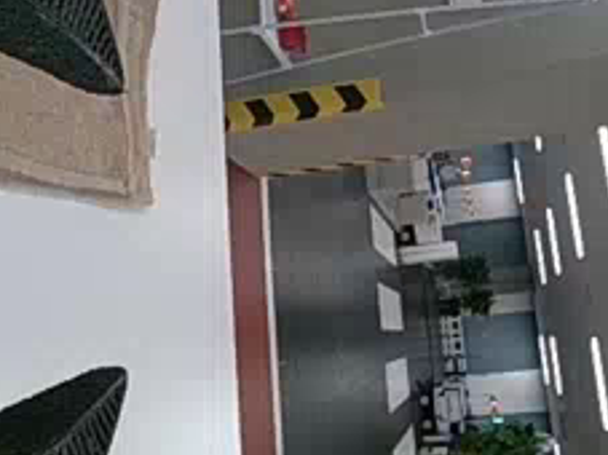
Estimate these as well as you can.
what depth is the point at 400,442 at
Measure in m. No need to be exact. 6.92 meters or so.
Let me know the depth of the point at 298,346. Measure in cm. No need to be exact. 366 centimeters or so.
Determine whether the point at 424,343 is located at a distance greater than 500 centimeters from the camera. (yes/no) Yes
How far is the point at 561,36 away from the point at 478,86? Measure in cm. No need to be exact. Roughly 34 centimeters.
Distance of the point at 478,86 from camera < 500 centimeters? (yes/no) Yes
